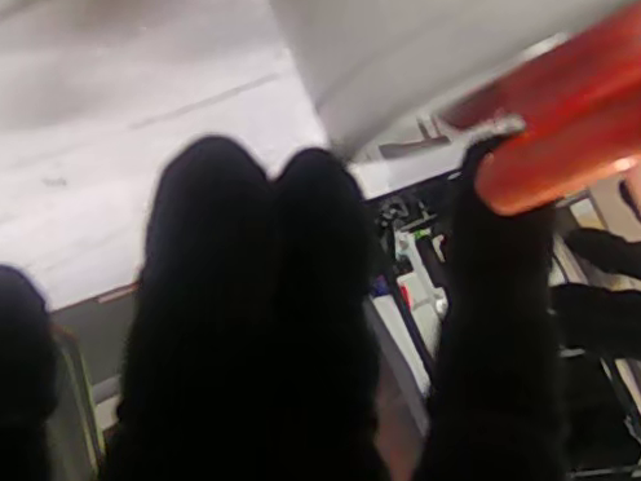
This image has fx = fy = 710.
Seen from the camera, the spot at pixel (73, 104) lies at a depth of 5.4 in.
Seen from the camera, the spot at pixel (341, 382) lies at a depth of 4.3 in.
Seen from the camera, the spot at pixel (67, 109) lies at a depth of 5.4 in.
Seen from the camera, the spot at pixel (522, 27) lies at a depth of 3.3 in.
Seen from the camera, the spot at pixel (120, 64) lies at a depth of 5.1 in.
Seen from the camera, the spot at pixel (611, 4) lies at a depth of 3.2 in.
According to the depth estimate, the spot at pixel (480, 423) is 4.7 in from the camera.
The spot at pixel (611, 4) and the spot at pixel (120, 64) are 3.4 in apart.
